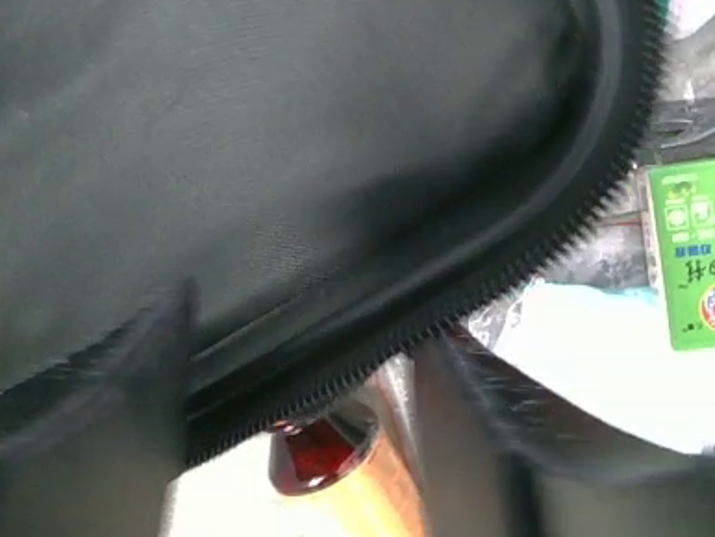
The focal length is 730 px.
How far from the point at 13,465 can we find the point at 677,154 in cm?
21.8

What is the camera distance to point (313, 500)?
255 millimetres

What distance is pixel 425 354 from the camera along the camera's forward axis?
0.386 feet

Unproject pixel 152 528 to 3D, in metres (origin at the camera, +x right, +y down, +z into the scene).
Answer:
(-0.031, 0.039, 0.110)

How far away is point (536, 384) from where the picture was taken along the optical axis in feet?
0.315

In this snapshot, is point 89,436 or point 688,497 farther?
point 89,436

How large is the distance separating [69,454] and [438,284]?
74 mm

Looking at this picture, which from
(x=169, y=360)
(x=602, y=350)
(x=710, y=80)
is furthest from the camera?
(x=602, y=350)

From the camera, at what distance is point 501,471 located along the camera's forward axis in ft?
0.219

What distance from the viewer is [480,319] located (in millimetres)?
252

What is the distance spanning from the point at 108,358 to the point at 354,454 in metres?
0.166

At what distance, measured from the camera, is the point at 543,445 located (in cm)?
7.4

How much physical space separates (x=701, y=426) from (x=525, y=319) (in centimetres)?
7.4

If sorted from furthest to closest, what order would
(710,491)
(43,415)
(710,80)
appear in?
1. (710,80)
2. (43,415)
3. (710,491)

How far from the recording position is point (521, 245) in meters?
0.127

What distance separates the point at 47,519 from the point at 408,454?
222 mm

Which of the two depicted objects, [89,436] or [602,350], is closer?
[89,436]

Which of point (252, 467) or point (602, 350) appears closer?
point (602, 350)

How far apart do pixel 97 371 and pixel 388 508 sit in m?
0.185

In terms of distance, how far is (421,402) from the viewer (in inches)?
4.76

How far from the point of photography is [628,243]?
0.801 ft

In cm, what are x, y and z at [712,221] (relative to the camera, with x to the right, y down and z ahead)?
(10.7, -1.5, 22.1)

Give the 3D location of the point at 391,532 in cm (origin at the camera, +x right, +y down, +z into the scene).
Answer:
(1.2, 9.2, 26.1)
